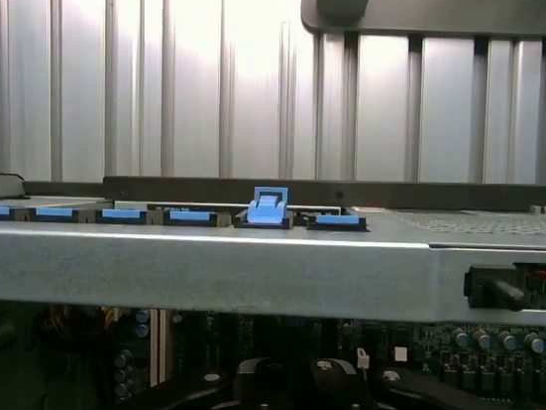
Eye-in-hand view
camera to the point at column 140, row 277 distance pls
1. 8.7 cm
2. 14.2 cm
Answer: 1. 8.7 cm
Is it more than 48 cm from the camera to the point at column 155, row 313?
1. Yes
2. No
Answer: 2. No
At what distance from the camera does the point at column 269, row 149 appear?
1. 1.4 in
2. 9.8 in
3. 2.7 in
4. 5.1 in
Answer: 2. 9.8 in
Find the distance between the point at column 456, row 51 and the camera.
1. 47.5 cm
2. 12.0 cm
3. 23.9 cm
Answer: 3. 23.9 cm
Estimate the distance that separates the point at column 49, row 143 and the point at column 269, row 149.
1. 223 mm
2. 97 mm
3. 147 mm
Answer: 3. 147 mm
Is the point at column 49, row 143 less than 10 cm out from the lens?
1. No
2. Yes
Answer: 1. No
